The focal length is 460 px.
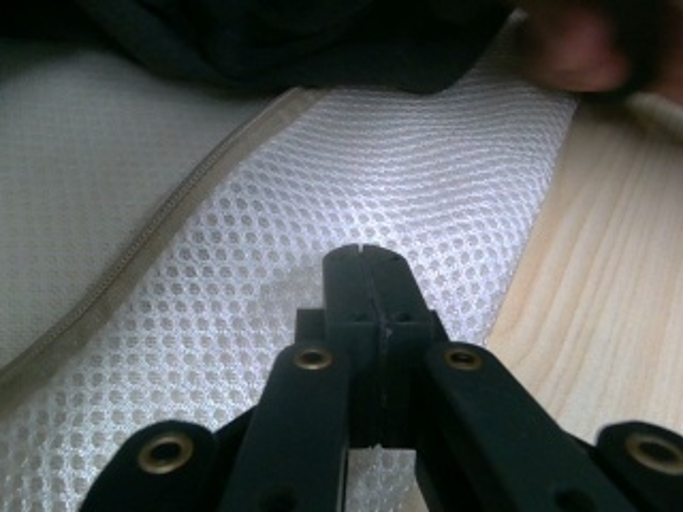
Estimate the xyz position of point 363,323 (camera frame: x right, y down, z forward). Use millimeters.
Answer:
(4, 11, 76)

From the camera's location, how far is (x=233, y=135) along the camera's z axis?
13.4cm

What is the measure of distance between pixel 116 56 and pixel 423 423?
6.01 inches

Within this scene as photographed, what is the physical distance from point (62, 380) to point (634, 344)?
0.148 meters

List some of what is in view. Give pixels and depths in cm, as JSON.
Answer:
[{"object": "bag", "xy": [312, 246], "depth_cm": 11.5}]

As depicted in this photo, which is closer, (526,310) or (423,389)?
(423,389)

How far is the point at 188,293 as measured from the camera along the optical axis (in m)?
0.098

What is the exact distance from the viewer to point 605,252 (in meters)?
0.153

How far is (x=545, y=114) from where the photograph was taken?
0.574 ft

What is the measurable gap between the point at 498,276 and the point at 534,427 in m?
0.065

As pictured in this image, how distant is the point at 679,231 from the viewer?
165mm

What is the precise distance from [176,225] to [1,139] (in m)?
0.059

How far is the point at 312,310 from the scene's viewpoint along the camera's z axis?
8.8 cm

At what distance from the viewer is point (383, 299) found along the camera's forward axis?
0.272 ft

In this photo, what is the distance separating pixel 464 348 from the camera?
73 millimetres

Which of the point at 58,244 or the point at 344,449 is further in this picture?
the point at 58,244

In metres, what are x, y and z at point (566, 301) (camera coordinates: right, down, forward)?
(0.066, 0.014, 0.140)

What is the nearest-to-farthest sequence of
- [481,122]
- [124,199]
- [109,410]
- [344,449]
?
1. [344,449]
2. [109,410]
3. [124,199]
4. [481,122]
